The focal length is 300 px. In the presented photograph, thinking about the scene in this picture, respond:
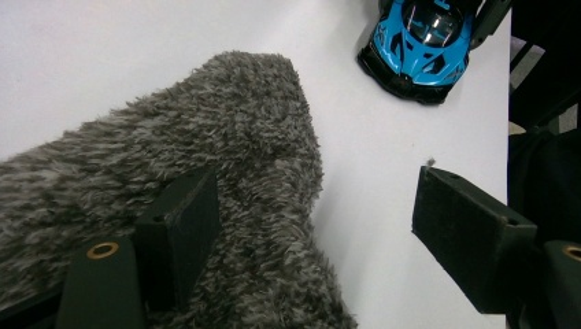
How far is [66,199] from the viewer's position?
0.247ft

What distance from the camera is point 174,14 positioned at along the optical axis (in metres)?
0.192

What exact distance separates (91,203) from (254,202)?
2.04 inches

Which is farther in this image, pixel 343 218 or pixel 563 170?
pixel 563 170

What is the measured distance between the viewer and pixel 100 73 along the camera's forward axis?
0.160 meters

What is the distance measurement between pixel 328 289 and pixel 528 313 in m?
0.046

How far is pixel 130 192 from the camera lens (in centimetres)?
8.3

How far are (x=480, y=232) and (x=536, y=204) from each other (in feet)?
0.865

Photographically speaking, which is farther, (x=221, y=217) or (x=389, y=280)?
(x=389, y=280)

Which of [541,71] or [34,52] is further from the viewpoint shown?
[541,71]

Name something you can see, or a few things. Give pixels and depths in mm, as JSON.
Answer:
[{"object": "grey fuzzy cloth", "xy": [226, 124], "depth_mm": 103}]

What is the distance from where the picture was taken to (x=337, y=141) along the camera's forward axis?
0.569ft

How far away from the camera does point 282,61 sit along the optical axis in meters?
0.147

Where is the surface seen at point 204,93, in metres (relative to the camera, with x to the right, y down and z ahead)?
(-0.029, -0.024, 0.101)

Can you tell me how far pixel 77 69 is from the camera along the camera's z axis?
0.158 m

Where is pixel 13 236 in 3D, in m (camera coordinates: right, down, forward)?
(-0.065, 0.017, 0.069)

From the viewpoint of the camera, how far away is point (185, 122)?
0.095 meters

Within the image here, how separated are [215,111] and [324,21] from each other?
15.6 cm
